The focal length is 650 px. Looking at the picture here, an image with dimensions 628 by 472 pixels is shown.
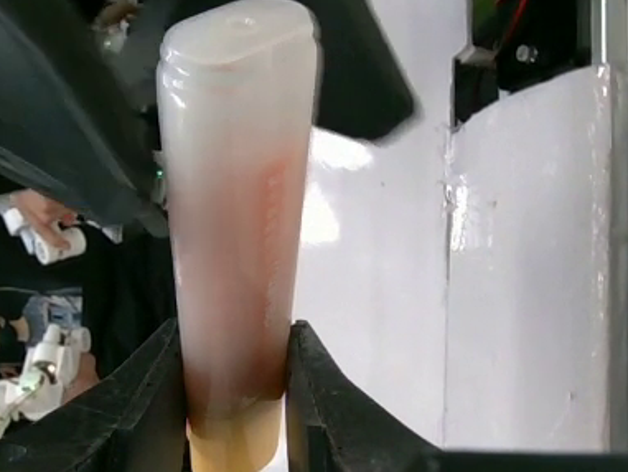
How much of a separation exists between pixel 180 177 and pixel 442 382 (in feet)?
1.407

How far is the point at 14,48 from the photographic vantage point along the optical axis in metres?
0.089

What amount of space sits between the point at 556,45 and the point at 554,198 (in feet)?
0.307

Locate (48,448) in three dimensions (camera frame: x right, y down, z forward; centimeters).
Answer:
(-3.1, 2.5, 7.3)

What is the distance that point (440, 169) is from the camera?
511 mm

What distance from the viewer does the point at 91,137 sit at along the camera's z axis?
0.278 feet

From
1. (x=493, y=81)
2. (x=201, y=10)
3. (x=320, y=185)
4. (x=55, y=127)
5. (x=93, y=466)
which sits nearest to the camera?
(x=93, y=466)

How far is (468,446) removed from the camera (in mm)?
449

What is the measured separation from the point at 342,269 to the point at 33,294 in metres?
0.640

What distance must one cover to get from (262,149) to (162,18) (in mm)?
105

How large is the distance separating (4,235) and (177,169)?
3.513ft

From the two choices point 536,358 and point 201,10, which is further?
point 536,358

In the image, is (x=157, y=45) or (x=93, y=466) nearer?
(x=93, y=466)

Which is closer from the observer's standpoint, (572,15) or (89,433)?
(89,433)

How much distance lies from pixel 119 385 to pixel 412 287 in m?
0.447

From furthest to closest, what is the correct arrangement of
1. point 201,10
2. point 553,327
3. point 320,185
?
1. point 320,185
2. point 553,327
3. point 201,10

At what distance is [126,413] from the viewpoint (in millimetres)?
87

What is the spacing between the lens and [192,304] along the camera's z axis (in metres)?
0.105

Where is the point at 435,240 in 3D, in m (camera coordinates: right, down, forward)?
(0.093, 0.003, 0.508)

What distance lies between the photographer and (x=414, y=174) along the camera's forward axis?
543mm

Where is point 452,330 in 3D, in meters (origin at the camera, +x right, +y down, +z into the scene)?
(0.100, 0.069, 0.478)

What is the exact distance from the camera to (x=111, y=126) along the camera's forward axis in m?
0.085

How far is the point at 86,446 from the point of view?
0.243 ft
